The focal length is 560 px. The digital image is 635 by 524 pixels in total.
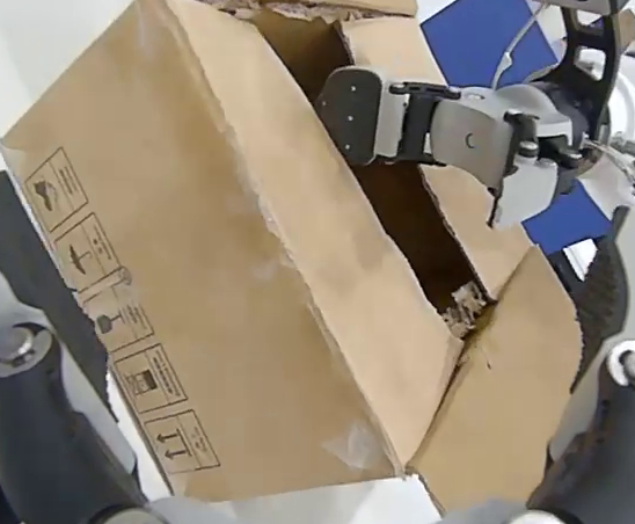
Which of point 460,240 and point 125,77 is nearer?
point 125,77

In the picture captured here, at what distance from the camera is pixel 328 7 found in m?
0.35

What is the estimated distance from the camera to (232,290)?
260 mm

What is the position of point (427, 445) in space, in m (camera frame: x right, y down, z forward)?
(0.049, 0.082, 0.258)

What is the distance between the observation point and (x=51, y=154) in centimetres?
28.7

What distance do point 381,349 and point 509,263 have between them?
7.54 inches

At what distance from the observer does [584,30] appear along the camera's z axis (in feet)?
0.98

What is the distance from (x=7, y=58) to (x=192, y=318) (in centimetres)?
21.6

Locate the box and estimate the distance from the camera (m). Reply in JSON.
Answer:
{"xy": [217, 215], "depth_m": 0.252}

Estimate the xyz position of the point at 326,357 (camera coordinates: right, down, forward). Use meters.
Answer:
(0.004, 0.041, 0.247)

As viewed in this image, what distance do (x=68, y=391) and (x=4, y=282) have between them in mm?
20

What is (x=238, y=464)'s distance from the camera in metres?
0.29

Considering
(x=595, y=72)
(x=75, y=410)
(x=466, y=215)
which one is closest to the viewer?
(x=75, y=410)

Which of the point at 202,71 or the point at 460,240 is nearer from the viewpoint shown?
the point at 202,71

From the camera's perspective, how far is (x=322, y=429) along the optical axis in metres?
0.26

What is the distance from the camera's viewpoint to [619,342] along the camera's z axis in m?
0.09

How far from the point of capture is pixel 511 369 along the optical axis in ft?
1.12

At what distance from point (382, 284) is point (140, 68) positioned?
0.16m
